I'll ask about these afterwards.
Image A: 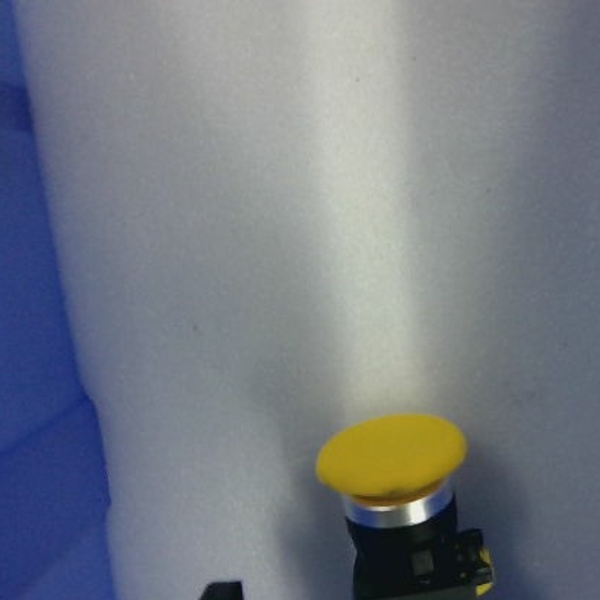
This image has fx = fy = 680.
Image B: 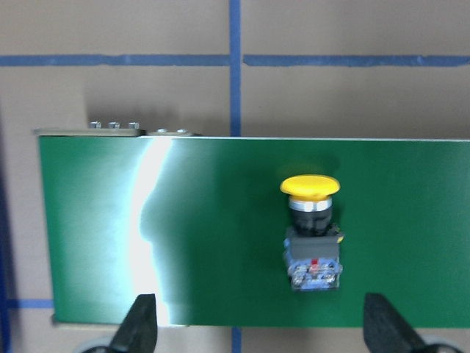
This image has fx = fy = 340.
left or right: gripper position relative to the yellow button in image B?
left
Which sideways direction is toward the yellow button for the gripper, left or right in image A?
left
